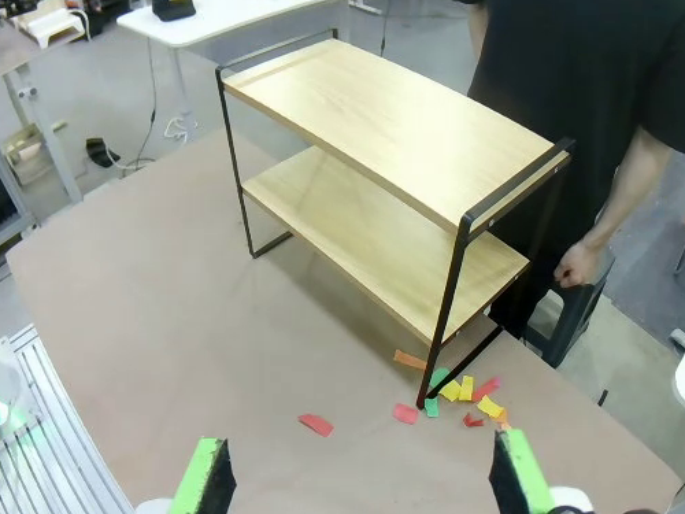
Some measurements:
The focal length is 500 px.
### depth of the shelf at (x=391, y=119)
Options: 85 cm | 55 cm
55 cm

### I'd like to know which is nearer the camera: point (x=666, y=199) or the scraps at (x=458, y=396).
Options: the scraps at (x=458, y=396) | point (x=666, y=199)
the scraps at (x=458, y=396)

### Depth comparison between point (x=39, y=209) and point (x=111, y=70): which is farther?
Options: point (x=111, y=70) | point (x=39, y=209)
point (x=111, y=70)

### Need to know how much deeper point (x=243, y=13) is than point (x=411, y=274).
Options: 24 cm | 52 cm | 110 cm | 236 cm
110 cm

### depth of point (x=165, y=129)
Options: 141 cm | 270 cm
270 cm

### Depth of point (x=562, y=399) from the viewer?
Options: 31 cm | 145 cm | 67 cm | 14 cm
67 cm

### How far from the shelf at (x=391, y=119) is the scraps at (x=458, y=396)?
Options: 40 cm | 74 cm
40 cm

